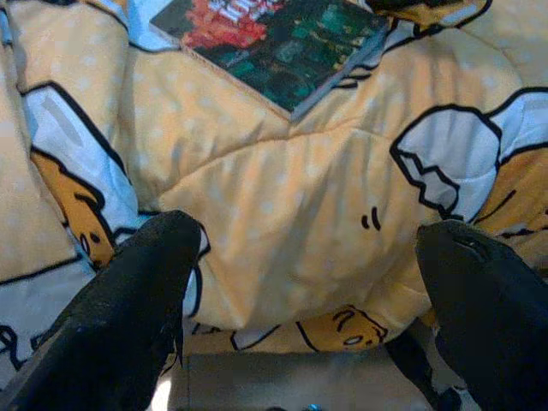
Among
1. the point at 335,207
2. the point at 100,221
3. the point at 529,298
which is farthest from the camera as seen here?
the point at 335,207

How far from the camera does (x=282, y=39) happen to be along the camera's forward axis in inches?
13.02

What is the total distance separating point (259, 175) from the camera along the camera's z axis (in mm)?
297

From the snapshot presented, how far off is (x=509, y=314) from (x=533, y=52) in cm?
36.3

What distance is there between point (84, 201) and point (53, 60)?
0.415ft

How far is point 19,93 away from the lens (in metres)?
0.285

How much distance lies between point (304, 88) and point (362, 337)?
1.306 feet

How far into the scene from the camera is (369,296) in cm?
47.2

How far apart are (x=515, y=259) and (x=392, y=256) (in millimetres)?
295

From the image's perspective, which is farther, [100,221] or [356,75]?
[356,75]

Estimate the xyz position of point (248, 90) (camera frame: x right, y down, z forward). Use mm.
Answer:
(-25, -102, 306)

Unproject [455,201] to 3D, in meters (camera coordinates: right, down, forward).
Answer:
(0.167, -0.004, 0.327)

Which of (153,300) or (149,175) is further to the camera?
(149,175)

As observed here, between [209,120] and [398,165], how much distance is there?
0.560 ft

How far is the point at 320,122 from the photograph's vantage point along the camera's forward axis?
303mm

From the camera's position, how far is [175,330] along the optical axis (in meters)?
0.085

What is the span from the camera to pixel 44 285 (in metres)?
0.303

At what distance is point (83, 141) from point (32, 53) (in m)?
0.111

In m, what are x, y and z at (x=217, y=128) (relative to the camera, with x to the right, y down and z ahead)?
(-0.050, -0.066, 0.295)

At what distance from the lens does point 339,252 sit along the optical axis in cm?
33.9

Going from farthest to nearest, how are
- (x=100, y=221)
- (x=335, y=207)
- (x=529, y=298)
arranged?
(x=335, y=207), (x=100, y=221), (x=529, y=298)

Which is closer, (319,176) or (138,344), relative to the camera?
(138,344)

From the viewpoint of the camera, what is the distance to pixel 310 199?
30.4 cm
